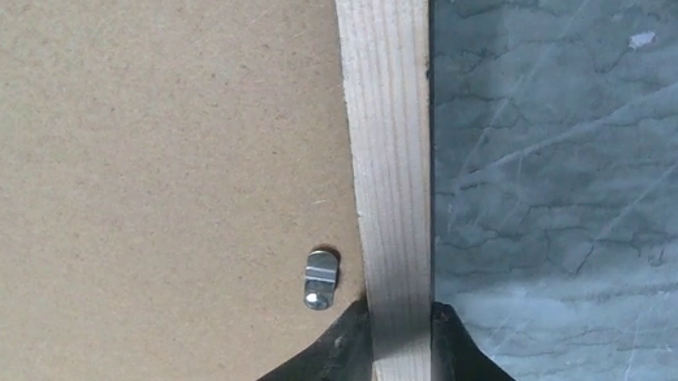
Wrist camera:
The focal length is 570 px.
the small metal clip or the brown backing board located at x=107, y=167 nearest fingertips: The small metal clip
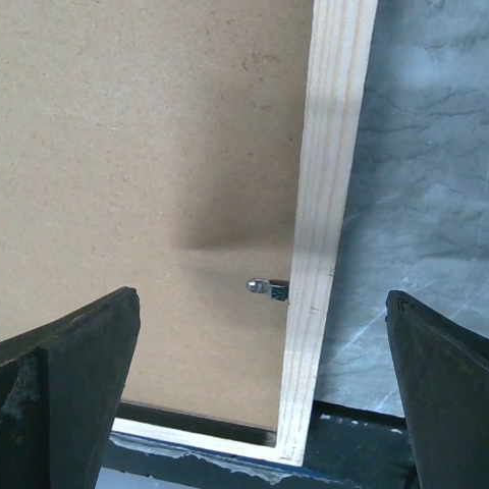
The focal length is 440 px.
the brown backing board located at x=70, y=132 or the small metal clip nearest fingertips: The small metal clip
